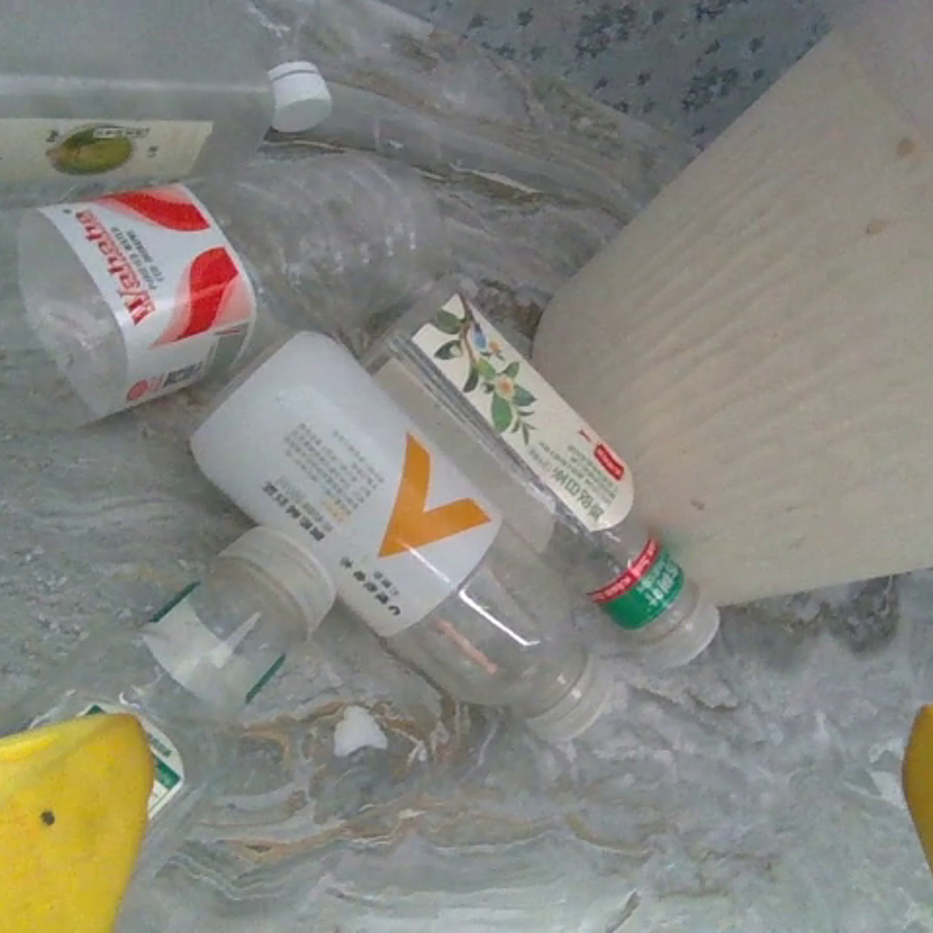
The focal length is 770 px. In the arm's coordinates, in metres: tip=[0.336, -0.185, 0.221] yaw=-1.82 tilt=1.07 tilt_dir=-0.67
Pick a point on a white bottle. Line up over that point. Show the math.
White bottle: pixel (329, 465)
Spot straight below the gripper: (143, 823)
Error right in the picture ≈ 0.021 m
Error up in the picture ≈ 0.107 m
Picture right, in the arm's axes = (cos(yaw), sin(yaw)) = (cos(-1.82), sin(-1.82)) = (-0.247, -0.969)
Picture up, in the arm's axes = (-sin(yaw), cos(yaw)) = (0.969, -0.247)
Move = error right * picture right + error up * picture up = 0.021 * (-0.247, -0.969) + 0.107 * (0.969, -0.247) = (0.098, -0.047) m
Goal = tip + move = (0.336, -0.185) + (0.098, -0.047) = (0.434, -0.232) m
Length of the move = sqrt(0.098^2 + (-0.047)^2) = 0.109 m
Lined up to begin with (within 0.02 m)? 0.109 >= 0.02, so no
